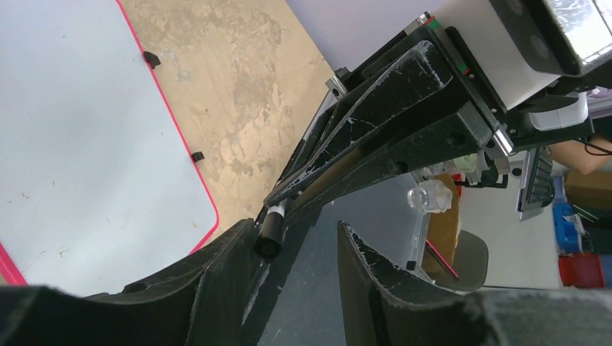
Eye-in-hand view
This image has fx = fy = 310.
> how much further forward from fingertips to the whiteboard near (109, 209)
The whiteboard near (109, 209): 8.5 cm.
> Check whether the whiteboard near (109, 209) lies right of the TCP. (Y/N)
N
